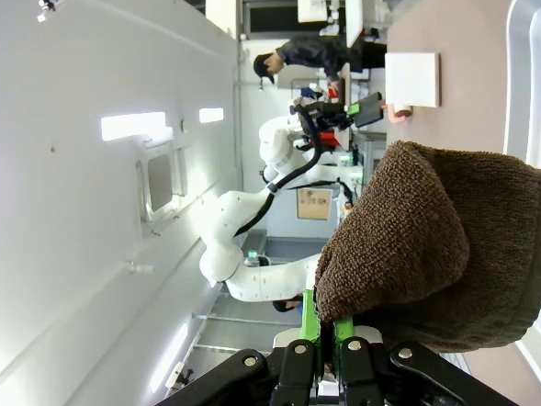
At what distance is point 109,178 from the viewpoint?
7.539 ft

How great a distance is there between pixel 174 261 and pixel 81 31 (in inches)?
97.49

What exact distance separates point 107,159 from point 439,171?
250.2cm

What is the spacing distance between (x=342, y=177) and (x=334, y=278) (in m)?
2.332

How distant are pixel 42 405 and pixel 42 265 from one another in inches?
33.35

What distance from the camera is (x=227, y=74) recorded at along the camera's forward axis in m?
5.490

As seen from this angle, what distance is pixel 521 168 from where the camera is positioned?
11.0cm

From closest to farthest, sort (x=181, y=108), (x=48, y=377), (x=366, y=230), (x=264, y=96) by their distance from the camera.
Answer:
(x=366, y=230)
(x=48, y=377)
(x=181, y=108)
(x=264, y=96)

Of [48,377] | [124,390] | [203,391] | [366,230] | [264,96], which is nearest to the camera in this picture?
[203,391]

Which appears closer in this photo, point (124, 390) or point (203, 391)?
point (203, 391)

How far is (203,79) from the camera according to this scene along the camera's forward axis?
4.326 m

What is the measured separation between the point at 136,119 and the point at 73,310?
5.380ft

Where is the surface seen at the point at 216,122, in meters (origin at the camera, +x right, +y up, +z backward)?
(-0.818, 1.225, -4.955)

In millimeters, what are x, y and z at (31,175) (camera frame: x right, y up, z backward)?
(-1291, 157, -1493)

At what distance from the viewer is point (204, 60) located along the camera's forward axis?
14.232 feet

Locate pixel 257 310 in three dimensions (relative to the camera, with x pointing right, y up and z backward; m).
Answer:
(-0.173, -1.479, -4.475)

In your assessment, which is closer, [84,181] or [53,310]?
[53,310]

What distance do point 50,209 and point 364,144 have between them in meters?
2.120

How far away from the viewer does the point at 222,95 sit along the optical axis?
5.253 metres

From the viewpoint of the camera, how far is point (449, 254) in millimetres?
108

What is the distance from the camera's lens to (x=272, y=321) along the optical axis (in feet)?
13.873

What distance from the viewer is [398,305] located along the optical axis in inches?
5.01

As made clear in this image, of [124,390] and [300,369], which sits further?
[124,390]
